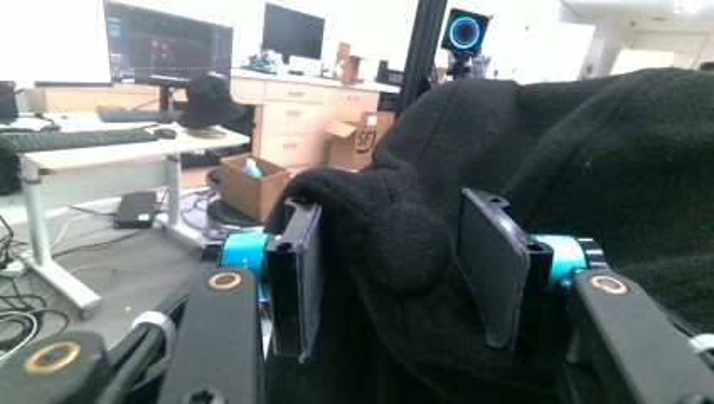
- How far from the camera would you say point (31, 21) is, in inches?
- Roughly 45.6in.
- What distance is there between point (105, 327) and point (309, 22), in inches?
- Roughly 109.6in.
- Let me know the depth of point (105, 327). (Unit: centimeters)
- Roughly 131.8cm.
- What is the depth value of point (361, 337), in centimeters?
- Roughly 12.2cm.
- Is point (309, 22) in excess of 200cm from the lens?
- Yes.
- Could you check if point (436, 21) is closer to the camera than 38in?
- No.
